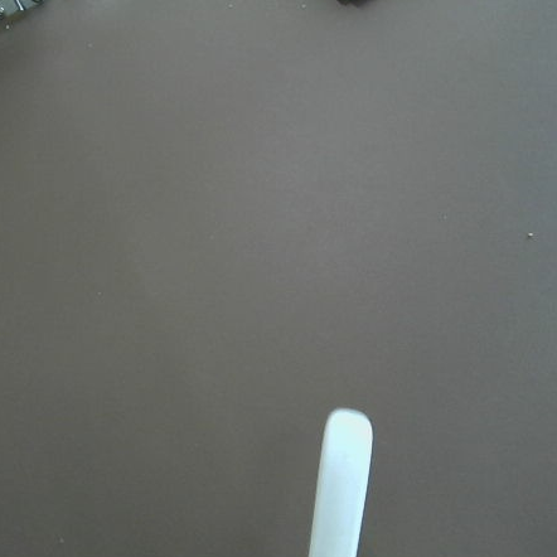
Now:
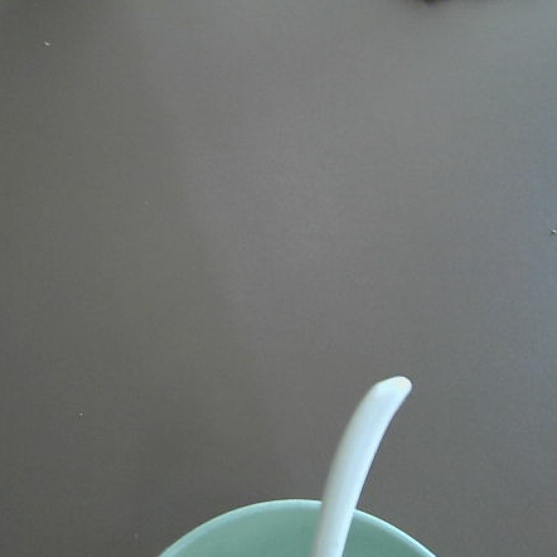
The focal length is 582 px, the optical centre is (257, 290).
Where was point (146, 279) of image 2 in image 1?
[109, 377]
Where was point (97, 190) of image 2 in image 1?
[49, 290]
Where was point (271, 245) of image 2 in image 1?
[231, 313]
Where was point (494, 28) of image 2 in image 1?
[433, 17]
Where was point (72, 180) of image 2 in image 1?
[24, 285]
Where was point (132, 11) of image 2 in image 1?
[62, 89]
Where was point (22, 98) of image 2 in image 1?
out of view
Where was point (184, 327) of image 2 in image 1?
[153, 423]
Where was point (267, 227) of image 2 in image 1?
[224, 294]
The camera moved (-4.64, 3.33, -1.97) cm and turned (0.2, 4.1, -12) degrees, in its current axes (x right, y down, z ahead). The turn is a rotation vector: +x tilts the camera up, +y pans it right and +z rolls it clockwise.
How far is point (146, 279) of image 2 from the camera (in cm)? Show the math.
Match in image 1: (109, 377)
Lens distortion: small
Without the rotation = (109, 377) rotated by (-0.2, -4.1, 12) degrees = (48, 343)
Parallax in x = 48 - 146 = -98 px
Pixels from centre = 48 - 257 = -209 px
Depth = (focal length * move right - pixels from centre * move ahead) / parallax = (582 * (-4.64) - (-209) * (-1.97)) / (-98) = (-2700.48 - 411.73) / (-98) = -3112.21 / (-98) = 31.8 cm
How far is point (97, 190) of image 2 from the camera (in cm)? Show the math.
Match in image 1: (49, 290)
Lens distortion: small
Without the rotation = (49, 290) rotated by (-0.2, -4.1, 12) degrees = (6, 243)
Parallax in x = 6 - 97 = -91 px
Pixels from centre = 6 - 257 = -251 px
Depth = (focal length * move right - pixels from centre * move ahead) / parallax = (582 * (-4.64) - (-251) * (-1.97)) / (-91) = (-2700.48 - 494.47) / (-91) = -3194.95 / (-91) = 35.1 cm
